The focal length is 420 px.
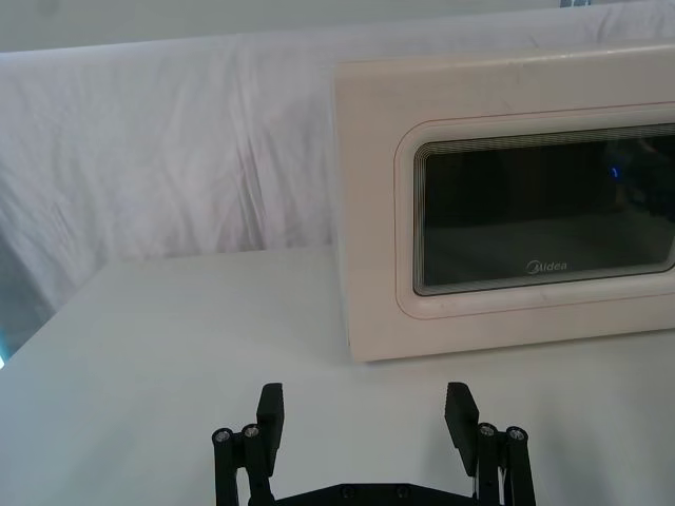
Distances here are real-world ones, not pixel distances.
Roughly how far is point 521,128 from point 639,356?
0.771 ft

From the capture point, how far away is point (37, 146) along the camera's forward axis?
2.044 ft

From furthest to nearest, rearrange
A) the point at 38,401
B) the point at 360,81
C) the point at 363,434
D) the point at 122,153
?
the point at 122,153 > the point at 38,401 > the point at 363,434 > the point at 360,81

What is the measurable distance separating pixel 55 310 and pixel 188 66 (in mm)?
487

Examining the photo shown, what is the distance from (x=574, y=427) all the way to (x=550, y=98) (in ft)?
0.767

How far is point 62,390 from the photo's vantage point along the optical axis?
38.2 cm

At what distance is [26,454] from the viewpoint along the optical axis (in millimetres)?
320

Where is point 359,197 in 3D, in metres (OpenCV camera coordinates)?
(0.013, -0.039, 0.295)

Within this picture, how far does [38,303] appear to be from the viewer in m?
0.724

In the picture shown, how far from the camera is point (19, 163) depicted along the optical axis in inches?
24.85

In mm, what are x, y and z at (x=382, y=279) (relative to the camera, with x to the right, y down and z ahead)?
(33, 20, 326)

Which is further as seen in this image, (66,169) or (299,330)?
(66,169)

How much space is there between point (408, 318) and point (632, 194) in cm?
20.0

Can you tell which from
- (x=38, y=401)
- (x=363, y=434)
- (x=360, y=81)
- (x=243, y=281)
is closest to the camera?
(x=360, y=81)

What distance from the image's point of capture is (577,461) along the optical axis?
0.277m

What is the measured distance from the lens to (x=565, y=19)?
597 millimetres

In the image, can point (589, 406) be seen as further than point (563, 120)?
Yes

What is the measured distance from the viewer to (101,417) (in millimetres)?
349

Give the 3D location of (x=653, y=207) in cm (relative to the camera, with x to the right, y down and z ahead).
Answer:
(24.9, -3.7, 32.9)

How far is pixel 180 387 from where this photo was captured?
37.8 cm

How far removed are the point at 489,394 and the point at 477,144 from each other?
7.76 inches

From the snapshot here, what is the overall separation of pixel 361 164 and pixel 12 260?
0.699 metres

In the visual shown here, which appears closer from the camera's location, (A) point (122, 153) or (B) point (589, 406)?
(B) point (589, 406)
